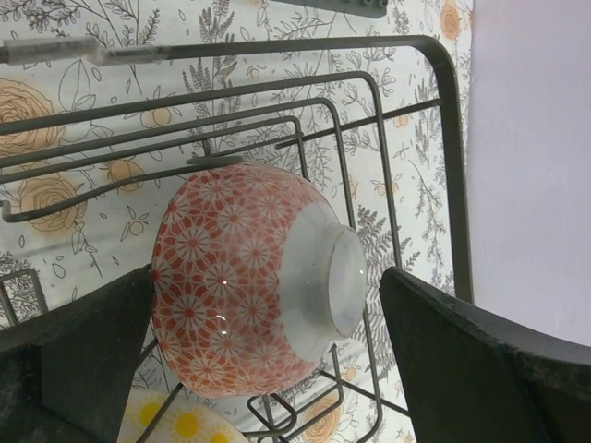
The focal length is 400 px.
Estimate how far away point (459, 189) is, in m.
0.184
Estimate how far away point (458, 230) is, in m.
0.191
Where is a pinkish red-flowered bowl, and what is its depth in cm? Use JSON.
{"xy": [251, 278], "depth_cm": 14.4}
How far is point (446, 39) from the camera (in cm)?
34.7
